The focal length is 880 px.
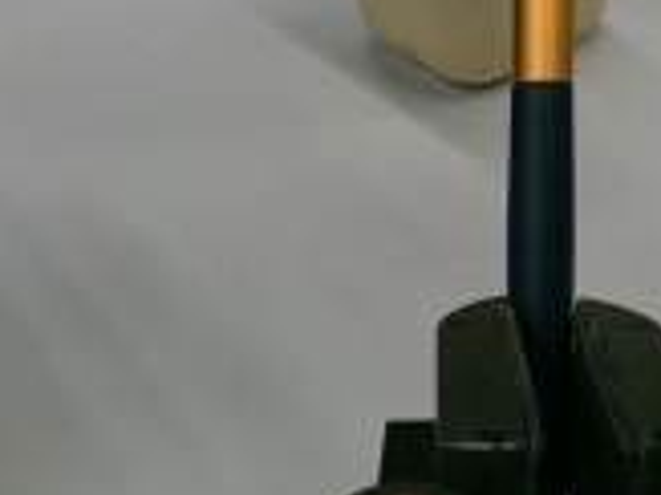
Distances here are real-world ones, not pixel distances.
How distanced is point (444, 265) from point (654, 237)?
0.066 metres

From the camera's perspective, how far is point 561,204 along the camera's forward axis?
0.087 metres

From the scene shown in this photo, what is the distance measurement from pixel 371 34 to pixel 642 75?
0.116 metres

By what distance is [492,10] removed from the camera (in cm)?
31.0

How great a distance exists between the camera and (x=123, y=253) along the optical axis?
0.999 feet

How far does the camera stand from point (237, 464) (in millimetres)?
233

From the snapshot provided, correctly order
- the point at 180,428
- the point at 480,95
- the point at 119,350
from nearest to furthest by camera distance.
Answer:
the point at 180,428, the point at 119,350, the point at 480,95

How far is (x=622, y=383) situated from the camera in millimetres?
73

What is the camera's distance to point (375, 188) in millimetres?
306

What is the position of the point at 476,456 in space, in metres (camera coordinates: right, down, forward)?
(0.012, 0.017, 0.068)

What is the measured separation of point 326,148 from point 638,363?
0.257 metres

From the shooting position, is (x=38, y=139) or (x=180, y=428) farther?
(x=38, y=139)

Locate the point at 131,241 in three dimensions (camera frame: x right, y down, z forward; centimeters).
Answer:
(-6.5, -0.1, 30.8)

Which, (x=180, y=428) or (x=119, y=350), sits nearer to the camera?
(x=180, y=428)

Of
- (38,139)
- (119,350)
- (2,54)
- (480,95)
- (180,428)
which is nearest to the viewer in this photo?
(180,428)

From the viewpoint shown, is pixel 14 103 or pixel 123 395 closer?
pixel 123 395

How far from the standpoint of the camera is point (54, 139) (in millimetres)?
361

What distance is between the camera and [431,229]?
0.286 metres

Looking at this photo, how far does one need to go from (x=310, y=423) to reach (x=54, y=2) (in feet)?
0.956

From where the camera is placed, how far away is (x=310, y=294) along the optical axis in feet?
0.901

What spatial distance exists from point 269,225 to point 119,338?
6.1 cm

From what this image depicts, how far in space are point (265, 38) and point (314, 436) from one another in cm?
21.1

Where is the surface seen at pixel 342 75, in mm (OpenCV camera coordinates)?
(6, -68, 362)
